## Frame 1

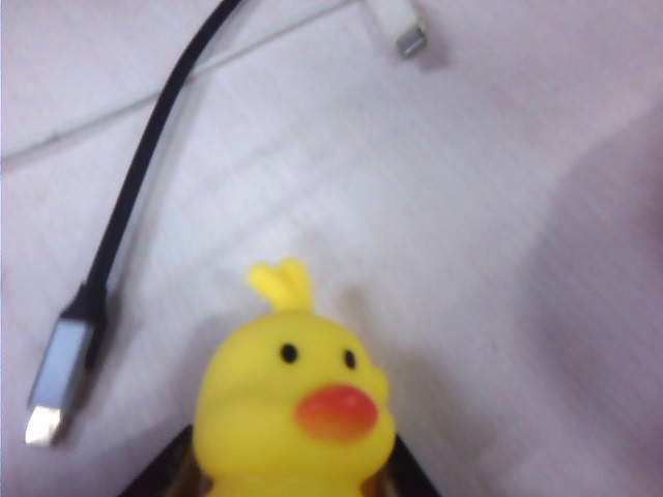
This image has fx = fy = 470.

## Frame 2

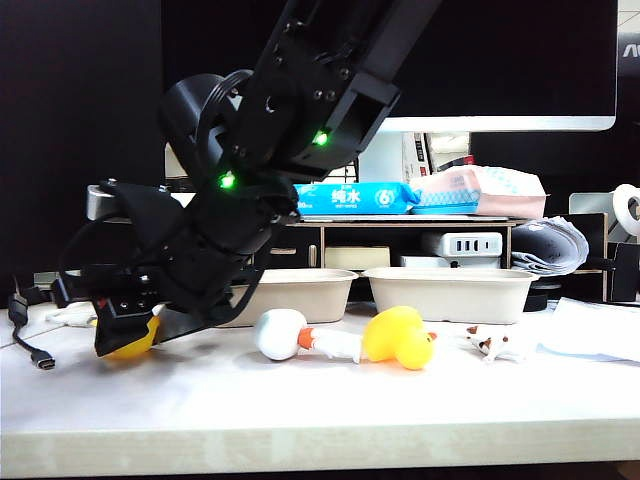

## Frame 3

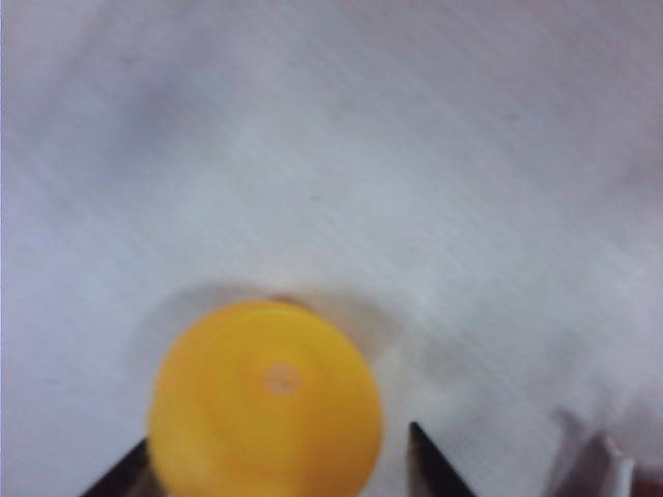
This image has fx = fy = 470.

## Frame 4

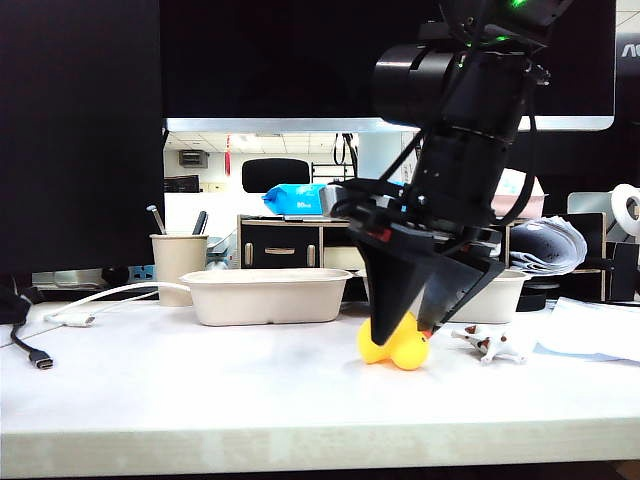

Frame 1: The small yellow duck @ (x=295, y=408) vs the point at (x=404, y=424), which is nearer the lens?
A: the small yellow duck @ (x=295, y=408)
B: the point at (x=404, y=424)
A
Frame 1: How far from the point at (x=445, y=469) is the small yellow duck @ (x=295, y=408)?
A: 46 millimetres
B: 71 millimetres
A
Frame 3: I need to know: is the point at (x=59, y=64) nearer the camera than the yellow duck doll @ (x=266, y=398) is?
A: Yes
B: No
B
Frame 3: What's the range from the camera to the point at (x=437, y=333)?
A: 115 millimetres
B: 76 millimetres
A
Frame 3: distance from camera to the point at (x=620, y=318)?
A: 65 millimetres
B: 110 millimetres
B
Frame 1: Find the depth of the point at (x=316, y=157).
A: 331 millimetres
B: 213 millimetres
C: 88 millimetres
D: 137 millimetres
D
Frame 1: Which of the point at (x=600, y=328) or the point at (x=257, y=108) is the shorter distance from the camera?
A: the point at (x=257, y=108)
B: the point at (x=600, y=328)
B
